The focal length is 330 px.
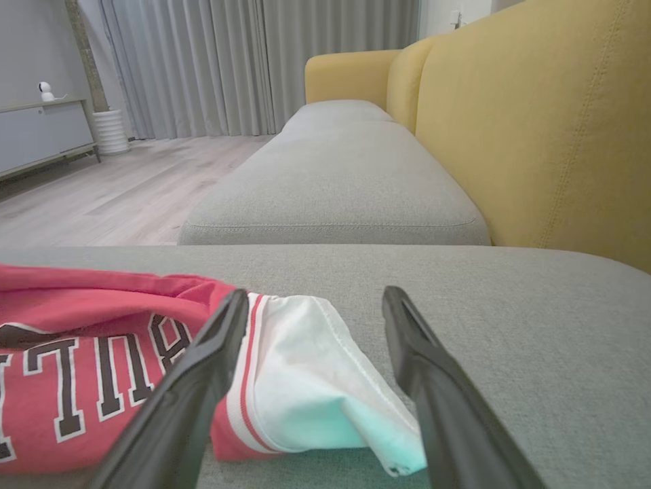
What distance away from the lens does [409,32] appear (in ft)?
10.447

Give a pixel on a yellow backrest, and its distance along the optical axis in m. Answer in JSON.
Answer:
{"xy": [588, 123], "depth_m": 0.438}

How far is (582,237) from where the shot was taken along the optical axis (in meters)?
0.487

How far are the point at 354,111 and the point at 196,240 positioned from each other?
138.9cm

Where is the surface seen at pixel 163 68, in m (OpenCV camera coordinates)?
(-1.616, -1.742, 3.366)

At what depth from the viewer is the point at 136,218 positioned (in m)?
1.547

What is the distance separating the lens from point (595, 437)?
17.5 centimetres

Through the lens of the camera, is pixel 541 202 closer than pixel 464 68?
Yes

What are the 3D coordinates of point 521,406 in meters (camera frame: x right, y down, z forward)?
(0.115, 0.095, 0.191)

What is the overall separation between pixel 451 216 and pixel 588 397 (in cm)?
39.7

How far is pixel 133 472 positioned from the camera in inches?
2.00

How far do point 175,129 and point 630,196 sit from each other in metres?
3.938

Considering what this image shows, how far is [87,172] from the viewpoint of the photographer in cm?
247.2

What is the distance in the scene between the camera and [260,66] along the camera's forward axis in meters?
3.341

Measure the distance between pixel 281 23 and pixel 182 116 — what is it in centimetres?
135.3

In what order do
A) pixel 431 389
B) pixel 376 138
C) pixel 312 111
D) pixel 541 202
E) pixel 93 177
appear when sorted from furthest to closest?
pixel 93 177, pixel 312 111, pixel 376 138, pixel 541 202, pixel 431 389

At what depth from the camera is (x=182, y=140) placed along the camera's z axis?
349.0 cm

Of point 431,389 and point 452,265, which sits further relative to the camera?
point 452,265
